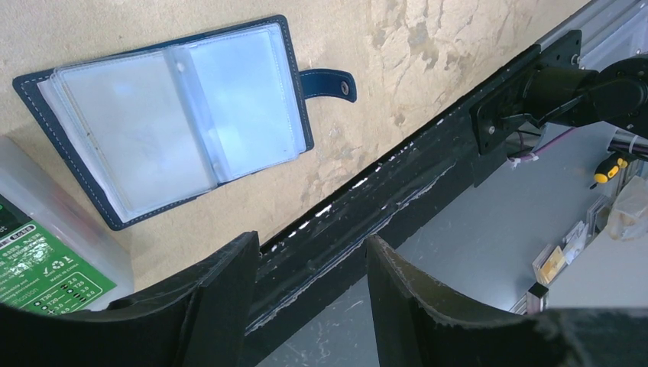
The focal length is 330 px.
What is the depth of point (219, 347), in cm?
9.4
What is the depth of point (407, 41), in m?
0.291
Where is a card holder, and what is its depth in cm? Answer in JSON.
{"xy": [167, 118], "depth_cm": 21.1}
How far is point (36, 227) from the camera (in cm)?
16.2
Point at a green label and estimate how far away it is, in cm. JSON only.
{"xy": [50, 282], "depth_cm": 17.5}
